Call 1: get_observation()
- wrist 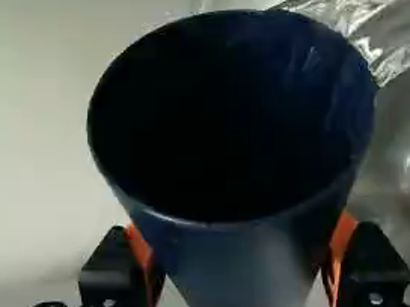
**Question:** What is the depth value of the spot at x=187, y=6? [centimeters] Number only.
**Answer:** 44.5

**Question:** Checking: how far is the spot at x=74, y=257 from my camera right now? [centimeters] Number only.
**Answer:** 58.4

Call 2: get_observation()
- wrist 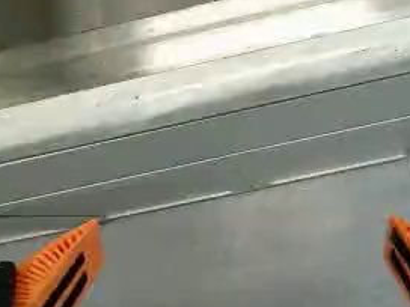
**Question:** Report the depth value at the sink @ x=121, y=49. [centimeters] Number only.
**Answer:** 25.8

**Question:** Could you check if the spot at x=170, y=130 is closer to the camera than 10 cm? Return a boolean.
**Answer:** false

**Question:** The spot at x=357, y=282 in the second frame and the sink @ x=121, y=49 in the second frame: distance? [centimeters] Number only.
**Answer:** 109.8

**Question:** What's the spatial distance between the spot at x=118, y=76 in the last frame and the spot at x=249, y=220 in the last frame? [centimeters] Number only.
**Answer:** 99.9

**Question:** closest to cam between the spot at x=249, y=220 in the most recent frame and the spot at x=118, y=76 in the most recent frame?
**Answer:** spot at x=118, y=76 in the most recent frame

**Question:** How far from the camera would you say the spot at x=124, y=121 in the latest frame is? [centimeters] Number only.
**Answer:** 26.0

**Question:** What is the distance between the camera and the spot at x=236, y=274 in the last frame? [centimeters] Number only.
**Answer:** 117.7

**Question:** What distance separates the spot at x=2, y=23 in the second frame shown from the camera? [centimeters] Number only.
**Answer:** 38.5

